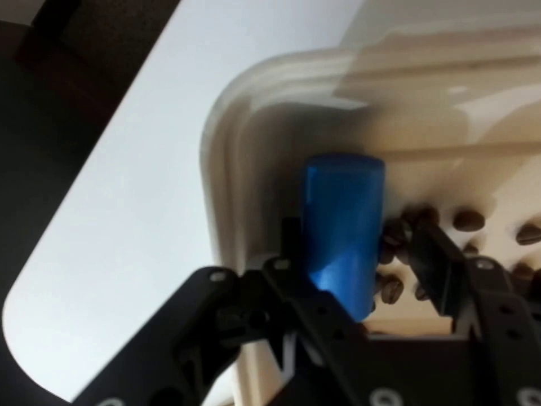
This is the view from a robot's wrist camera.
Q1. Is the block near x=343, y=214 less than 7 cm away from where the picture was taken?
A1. no

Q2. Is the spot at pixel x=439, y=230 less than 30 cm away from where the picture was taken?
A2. yes

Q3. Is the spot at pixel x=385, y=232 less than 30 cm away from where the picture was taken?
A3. yes

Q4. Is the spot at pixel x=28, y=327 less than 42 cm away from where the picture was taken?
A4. yes

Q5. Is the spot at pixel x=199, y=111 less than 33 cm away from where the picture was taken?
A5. yes

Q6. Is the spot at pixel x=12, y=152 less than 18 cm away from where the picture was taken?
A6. no

